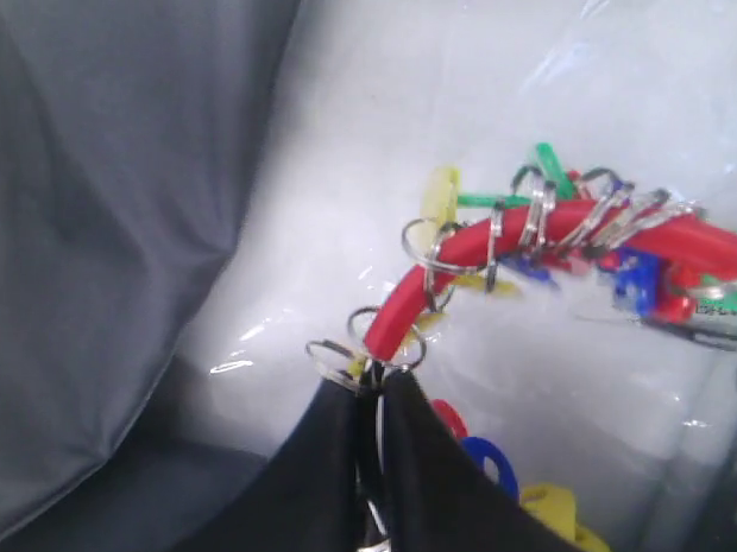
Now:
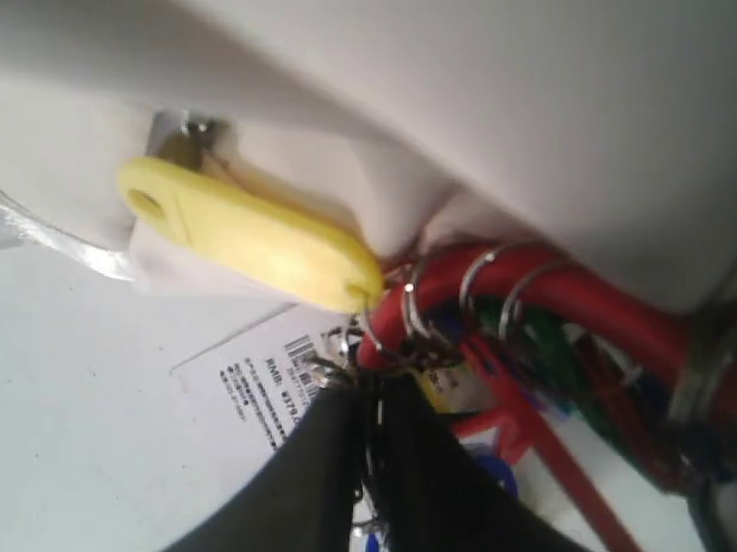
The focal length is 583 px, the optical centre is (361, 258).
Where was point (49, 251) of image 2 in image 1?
out of view
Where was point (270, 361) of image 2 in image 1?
out of view
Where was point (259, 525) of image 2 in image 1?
on the gripper
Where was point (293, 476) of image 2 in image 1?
on the gripper
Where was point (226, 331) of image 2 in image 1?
out of view
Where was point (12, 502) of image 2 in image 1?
out of view
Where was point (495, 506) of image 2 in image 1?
on the gripper
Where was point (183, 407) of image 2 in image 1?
out of view
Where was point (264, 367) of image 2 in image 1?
out of view
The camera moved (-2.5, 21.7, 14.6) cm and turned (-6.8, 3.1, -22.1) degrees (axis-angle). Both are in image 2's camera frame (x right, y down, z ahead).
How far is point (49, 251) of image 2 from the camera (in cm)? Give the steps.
Same point in image 1: out of view, so can't triangulate
Depth by eye ≈ 17.9 cm
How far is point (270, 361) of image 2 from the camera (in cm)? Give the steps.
Same point in image 1: out of view, so can't triangulate
Depth by eye ≈ 16.8 cm
